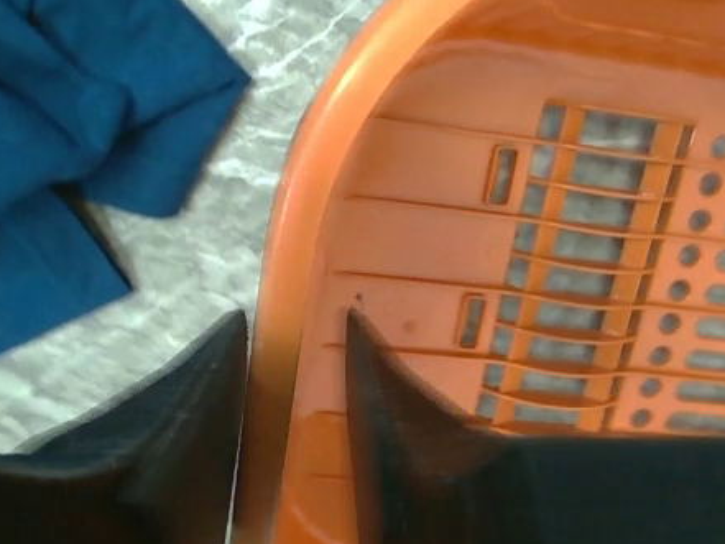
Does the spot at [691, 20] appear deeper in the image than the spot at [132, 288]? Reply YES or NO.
NO
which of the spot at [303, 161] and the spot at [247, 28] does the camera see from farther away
The spot at [247, 28]
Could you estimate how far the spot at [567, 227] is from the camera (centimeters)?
Roughly 26.6 cm
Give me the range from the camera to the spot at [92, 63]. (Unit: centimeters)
Roughly 23.1 cm
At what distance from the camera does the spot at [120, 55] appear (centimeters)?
Roughly 23.4 cm
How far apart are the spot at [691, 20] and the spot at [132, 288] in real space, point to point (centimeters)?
Roughly 23.0 cm
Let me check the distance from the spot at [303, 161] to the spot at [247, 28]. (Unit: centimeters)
Roughly 17.0 cm
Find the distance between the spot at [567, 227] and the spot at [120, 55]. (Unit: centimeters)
Roughly 18.8 cm
